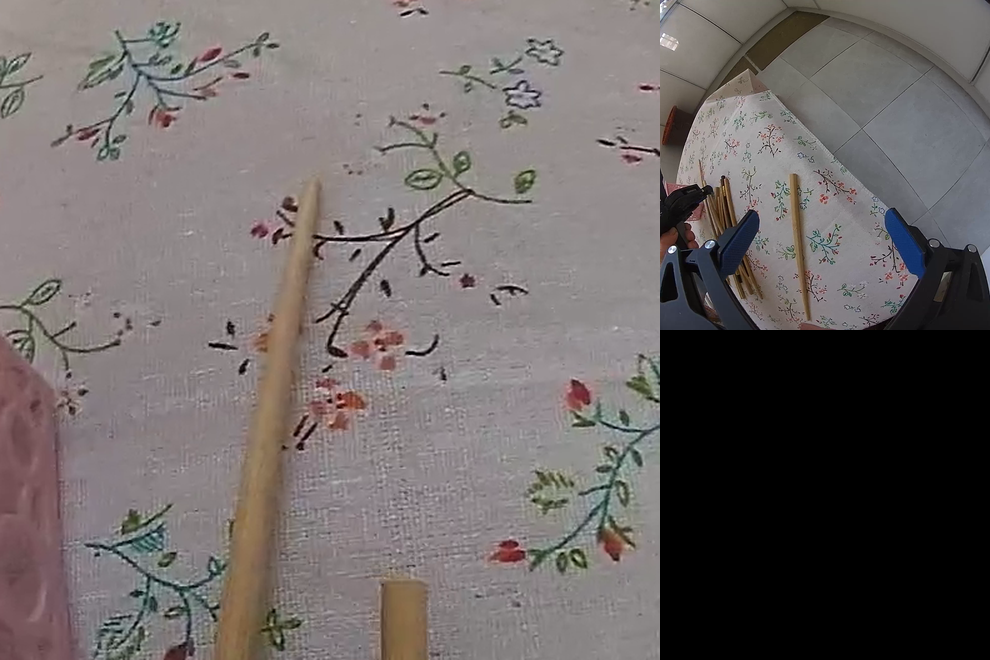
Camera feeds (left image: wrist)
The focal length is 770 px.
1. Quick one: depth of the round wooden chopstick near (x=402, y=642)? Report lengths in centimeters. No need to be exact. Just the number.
11
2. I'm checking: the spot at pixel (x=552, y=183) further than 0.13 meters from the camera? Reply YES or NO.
YES
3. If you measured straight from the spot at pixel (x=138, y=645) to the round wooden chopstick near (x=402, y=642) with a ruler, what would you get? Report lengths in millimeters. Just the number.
49
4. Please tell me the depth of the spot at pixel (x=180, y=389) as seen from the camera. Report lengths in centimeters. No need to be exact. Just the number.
15
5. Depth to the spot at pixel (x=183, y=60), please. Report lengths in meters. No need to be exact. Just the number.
0.19
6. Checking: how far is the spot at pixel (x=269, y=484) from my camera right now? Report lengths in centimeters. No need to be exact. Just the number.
14
